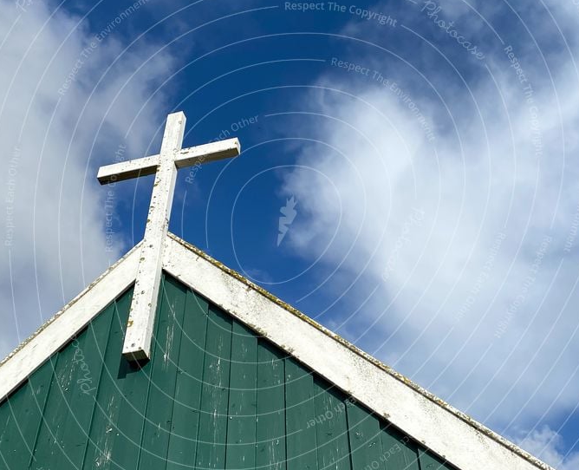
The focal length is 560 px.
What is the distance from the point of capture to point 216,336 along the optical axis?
4304 mm

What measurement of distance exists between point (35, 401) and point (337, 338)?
2420mm

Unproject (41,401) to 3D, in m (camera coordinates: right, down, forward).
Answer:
(-1.94, 1.29, 4.36)

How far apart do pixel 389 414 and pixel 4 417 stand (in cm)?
301

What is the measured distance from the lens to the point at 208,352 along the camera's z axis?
422 cm

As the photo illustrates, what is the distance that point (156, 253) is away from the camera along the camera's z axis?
4784 millimetres

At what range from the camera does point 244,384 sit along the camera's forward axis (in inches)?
157

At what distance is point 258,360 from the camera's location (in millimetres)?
4100

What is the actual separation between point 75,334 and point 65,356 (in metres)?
0.20

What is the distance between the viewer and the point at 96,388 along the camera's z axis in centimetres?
425

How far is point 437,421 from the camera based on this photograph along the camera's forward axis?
3.65 m

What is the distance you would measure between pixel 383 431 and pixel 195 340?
1566mm

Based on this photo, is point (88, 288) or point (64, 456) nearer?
point (64, 456)

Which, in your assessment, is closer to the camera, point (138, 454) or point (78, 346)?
point (138, 454)

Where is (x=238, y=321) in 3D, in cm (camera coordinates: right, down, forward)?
(-39, 66, 432)

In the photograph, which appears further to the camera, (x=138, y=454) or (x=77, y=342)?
(x=77, y=342)

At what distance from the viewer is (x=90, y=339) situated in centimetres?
460

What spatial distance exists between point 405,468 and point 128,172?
370cm

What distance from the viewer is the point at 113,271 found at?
4.93 meters

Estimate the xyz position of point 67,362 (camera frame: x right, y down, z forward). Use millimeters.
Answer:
(-1796, 1034, 4529)

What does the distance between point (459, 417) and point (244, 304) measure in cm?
175
